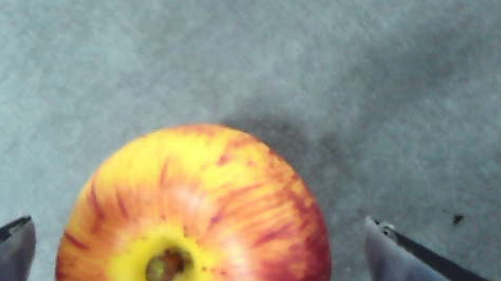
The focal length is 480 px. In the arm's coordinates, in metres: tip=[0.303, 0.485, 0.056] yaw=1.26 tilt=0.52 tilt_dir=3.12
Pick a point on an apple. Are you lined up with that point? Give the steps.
Apple: pixel (191, 258)
Spot straight below the gripper: (210, 230)
Offset right in the image ≈ -0.001 m
Offset up in the image ≈ -0.004 m
Image right, in the arm's axes = (cos(yaw), sin(yaw)) = (cos(1.26), sin(1.26)) = (0.306, 0.952)
Image up, in the arm's axes = (-sin(yaw), cos(yaw)) = (-0.952, 0.306)
Move = offset right * image right + offset up * image up = -0.001 * (0.306, 0.952) + (-0.004) * (-0.952, 0.306) = (0.004, -0.002) m
Goal = tip + move = (0.303, 0.485) + (0.004, -0.002) = (0.307, 0.483) m
Length of the move = sqrt(0.004^2 + (-0.002)^2) = 0.004 m
Lined up (within 0.02 m)? 0.004 < 0.02, so yes
